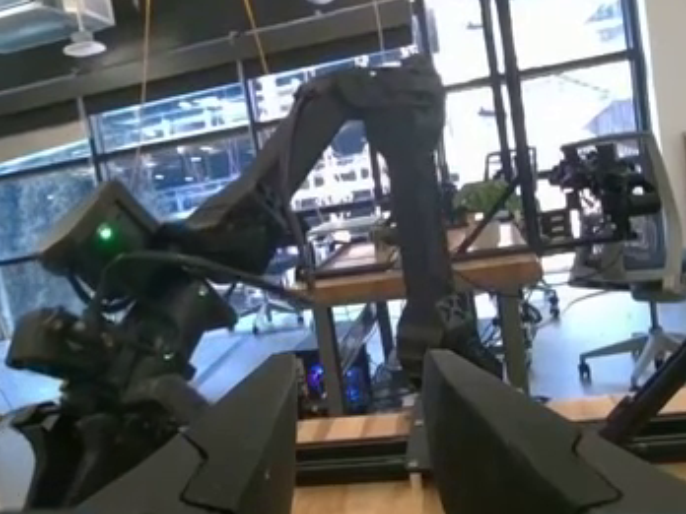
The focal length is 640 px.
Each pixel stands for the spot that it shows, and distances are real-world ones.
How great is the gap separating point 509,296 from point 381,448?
1.210 metres

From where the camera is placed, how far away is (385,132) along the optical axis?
2.061 feet

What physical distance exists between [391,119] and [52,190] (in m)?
4.748

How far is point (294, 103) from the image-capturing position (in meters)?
0.558

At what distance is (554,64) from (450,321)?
3.841m

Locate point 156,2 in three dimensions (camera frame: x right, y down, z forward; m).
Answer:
(-1.334, -1.818, 4.487)

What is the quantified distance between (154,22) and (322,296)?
3.416m

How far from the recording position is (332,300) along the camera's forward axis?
6.255 feet

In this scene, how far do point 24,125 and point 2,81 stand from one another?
37.1cm

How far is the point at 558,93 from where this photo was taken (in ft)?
13.341

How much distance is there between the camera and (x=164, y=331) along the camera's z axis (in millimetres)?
430

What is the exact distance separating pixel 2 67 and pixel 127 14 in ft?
3.587

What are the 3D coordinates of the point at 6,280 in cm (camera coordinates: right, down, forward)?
(-266.2, 18.8, 489.5)

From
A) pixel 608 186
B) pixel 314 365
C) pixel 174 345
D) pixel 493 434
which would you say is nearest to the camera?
pixel 493 434

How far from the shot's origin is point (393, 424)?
31.78 inches

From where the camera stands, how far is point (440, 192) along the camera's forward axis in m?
0.663

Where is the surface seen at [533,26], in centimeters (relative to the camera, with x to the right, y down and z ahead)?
(118.4, -144.2, 405.2)

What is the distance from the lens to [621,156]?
6.414 feet

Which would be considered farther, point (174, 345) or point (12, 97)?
point (12, 97)

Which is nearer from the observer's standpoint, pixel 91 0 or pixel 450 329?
pixel 450 329

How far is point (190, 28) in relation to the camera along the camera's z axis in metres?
4.476

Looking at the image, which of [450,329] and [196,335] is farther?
[450,329]

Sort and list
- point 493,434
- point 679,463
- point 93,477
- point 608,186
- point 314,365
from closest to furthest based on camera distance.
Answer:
point 493,434 < point 93,477 < point 679,463 < point 608,186 < point 314,365
